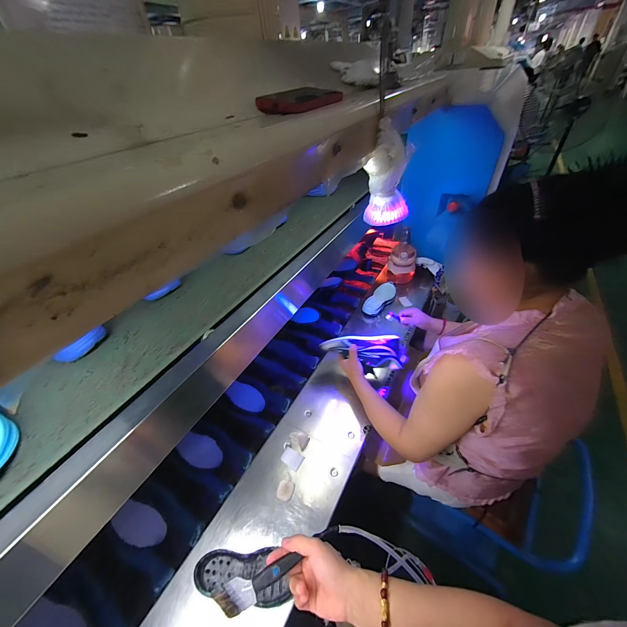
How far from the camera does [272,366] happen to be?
103.8cm

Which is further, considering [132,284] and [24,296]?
[132,284]

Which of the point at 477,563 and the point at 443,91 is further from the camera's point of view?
the point at 477,563

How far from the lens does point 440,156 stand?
3.386 ft

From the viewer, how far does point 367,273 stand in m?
1.590

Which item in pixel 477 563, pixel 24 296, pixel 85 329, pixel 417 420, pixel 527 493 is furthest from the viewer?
pixel 477 563

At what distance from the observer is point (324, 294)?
4.006ft

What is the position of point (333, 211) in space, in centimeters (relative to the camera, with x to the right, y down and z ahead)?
(6.5, -33.6, 89.3)

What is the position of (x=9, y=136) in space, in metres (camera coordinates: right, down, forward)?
(-0.250, -0.146, 0.223)

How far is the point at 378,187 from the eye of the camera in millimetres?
547

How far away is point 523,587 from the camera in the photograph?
36.65 inches

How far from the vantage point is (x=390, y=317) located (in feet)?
2.784

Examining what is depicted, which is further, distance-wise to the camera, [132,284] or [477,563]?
[477,563]

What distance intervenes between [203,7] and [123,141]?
0.714m

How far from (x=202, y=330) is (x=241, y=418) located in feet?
1.405

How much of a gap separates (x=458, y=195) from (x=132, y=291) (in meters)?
1.202

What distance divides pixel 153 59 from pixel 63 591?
37.60 inches

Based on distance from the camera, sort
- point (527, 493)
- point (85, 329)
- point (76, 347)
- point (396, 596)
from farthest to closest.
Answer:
point (527, 493) → point (76, 347) → point (396, 596) → point (85, 329)

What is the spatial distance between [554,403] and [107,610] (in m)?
0.989

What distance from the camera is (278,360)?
1.040 m

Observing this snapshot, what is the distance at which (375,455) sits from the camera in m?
0.841

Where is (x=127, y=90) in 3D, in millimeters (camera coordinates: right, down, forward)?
(-220, -264, 320)

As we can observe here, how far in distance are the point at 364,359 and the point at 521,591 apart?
3.287 ft
